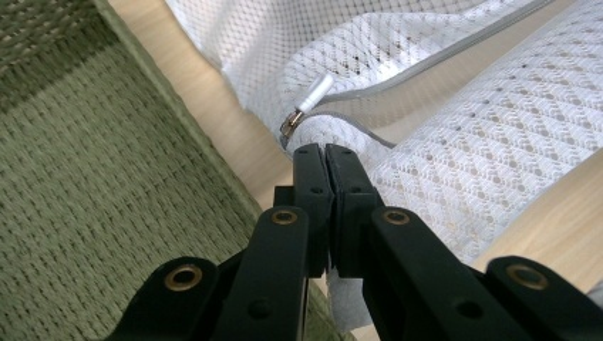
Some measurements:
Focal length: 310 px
Please report how much more distance separates the camera from the spot at pixel x=172, y=206 than from the spot at pixel x=175, y=269. In centimeters, please.
Answer: Relative to the camera, the spot at pixel x=172, y=206 is deeper than the spot at pixel x=175, y=269 by 23.3 cm.
Estimate depth: the spot at pixel x=100, y=33. In centimeters, please.
Answer: The range from the camera to the spot at pixel x=100, y=33 is 31.8 cm.
In this picture, how far from the camera is the spot at pixel x=76, y=24? In centimeters, please.
Answer: From where the picture was taken, the spot at pixel x=76, y=24 is about 31.1 cm away.
Estimate how far from the lens the spot at pixel x=182, y=70 is. In centimeters, please.
Answer: The distance between the lens and the spot at pixel x=182, y=70 is 31.9 cm.
Depth estimate for the spot at pixel x=81, y=125, please. In centimeters, please.
Answer: The z-distance from the camera to the spot at pixel x=81, y=125 is 30.5 cm.
